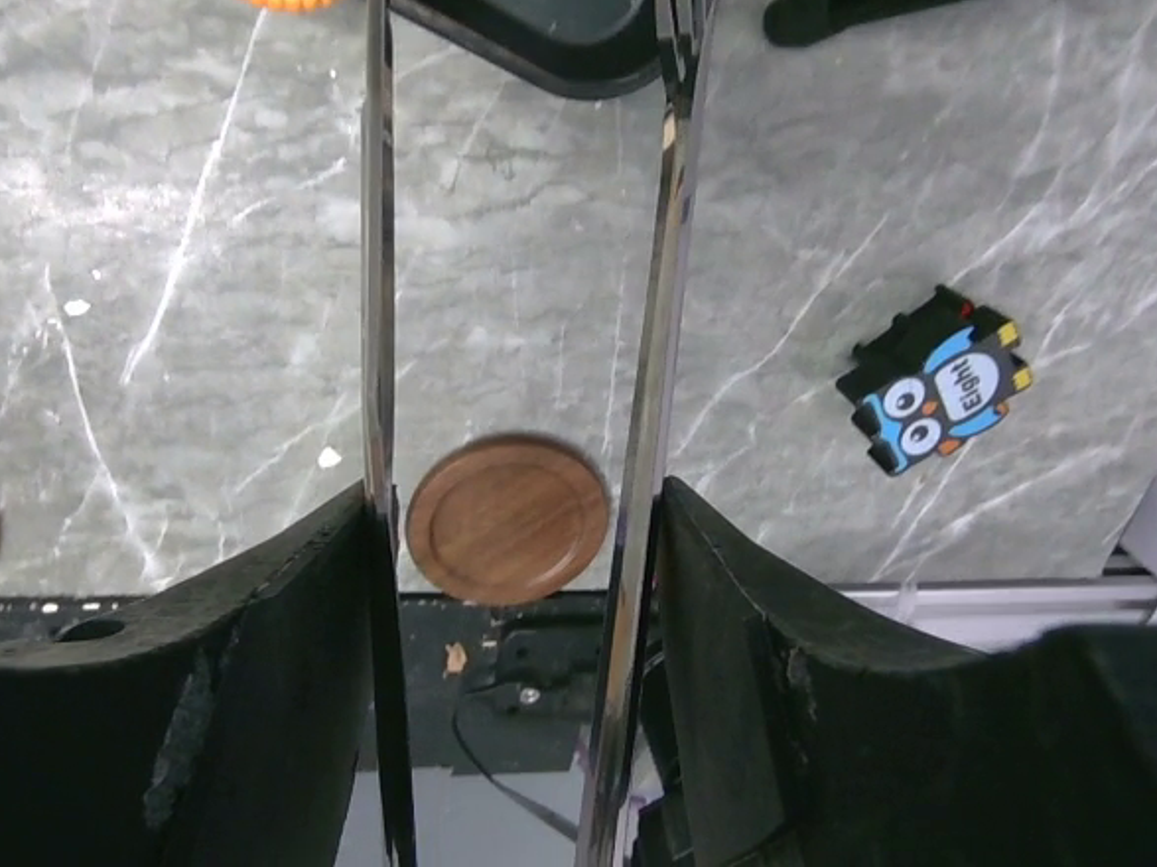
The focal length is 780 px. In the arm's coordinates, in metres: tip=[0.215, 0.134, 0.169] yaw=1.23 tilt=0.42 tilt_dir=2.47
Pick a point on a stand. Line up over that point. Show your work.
Stand: pixel (809, 14)
Where the gripper would land: (480, 247)
Offset right in the picture ≈ 0.108 m
Offset up in the picture ≈ 0.079 m
Picture right, in the arm's axes = (cos(yaw), sin(yaw)) = (cos(1.23), sin(1.23)) = (0.334, 0.942)
Picture up, in the arm's axes = (-sin(yaw), cos(yaw)) = (-0.942, 0.334)
Move = offset right · picture right + offset up · picture up = 0.108 · (0.334, 0.942) + 0.079 · (-0.942, 0.334) = (-0.038, 0.128) m
Goal = tip + move = (0.215, 0.134) + (-0.038, 0.128) = (0.177, 0.262) m
Distance to move = √((-0.038)² + 0.128²) = 0.134 m
Lined up before the move (within 0.02 m)? 0.134 ≥ 0.02, so no
